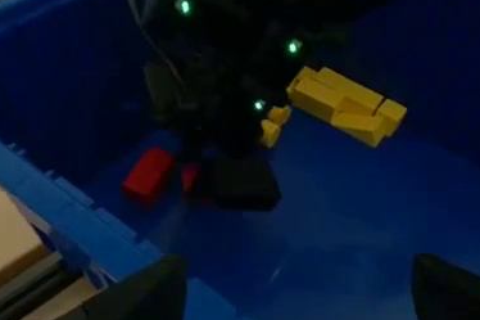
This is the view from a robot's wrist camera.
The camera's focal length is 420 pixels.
(1) If you removed whichever of the yellow brick at x=361, y=126 or the flat-faced red plastic block at x=144, y=184 is further right in the image, which would remain?
Solution: the flat-faced red plastic block
(2) Imagine a barrier running down the left edge of the frame. Which would be nearer to it sideways, the yellow brick at x=361, y=126 or the flat-faced red plastic block at x=144, y=184?
Solution: the flat-faced red plastic block
